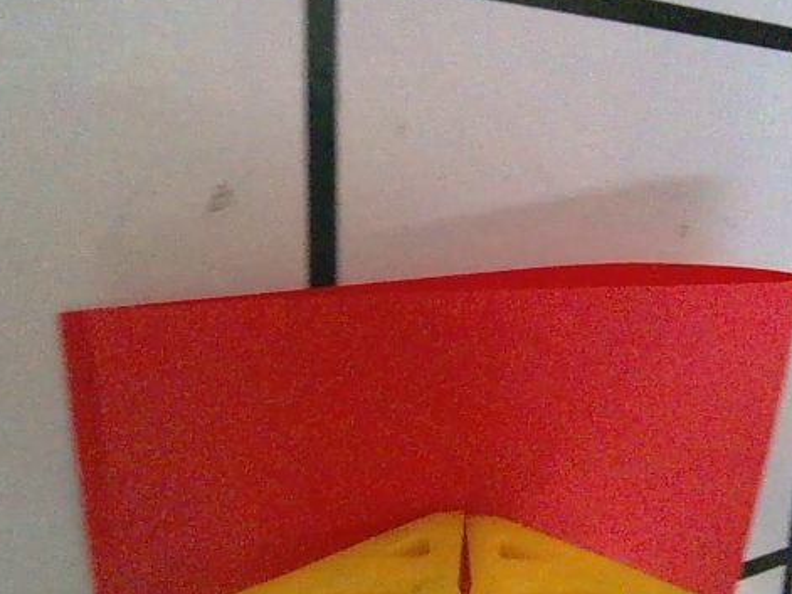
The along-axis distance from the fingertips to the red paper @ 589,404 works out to 0.9 cm.
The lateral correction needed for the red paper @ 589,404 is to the right.
